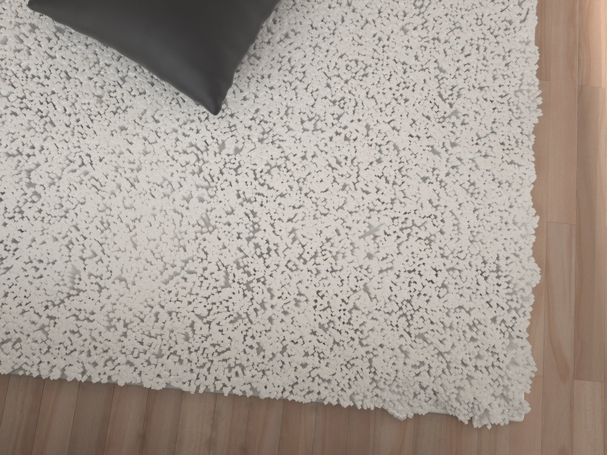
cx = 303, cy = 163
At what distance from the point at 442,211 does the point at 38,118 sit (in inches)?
43.4

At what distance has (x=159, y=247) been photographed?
1346 mm

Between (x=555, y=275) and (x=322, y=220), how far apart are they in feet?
2.19

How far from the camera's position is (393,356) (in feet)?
4.40

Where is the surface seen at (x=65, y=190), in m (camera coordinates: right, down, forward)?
(-0.61, 0.07, 1.35)

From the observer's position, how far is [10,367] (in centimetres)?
127

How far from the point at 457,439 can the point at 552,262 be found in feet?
1.76

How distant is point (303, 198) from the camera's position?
4.57ft

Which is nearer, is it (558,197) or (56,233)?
(56,233)

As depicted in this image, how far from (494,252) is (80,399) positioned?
1.13 meters

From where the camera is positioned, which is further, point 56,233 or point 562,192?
point 562,192

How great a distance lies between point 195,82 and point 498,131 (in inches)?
33.0

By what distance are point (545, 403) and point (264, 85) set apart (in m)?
1.14

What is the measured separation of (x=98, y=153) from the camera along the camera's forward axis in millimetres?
1373

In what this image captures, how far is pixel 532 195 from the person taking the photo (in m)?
1.48

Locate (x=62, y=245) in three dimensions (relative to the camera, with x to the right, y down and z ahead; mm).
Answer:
(-612, 210, 1325)

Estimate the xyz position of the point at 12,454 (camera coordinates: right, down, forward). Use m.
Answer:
(-0.71, 0.71, 1.27)

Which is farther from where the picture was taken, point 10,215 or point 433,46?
point 433,46

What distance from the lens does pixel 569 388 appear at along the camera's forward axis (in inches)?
54.9

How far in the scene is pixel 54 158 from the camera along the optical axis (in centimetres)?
136

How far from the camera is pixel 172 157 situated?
4.57 ft
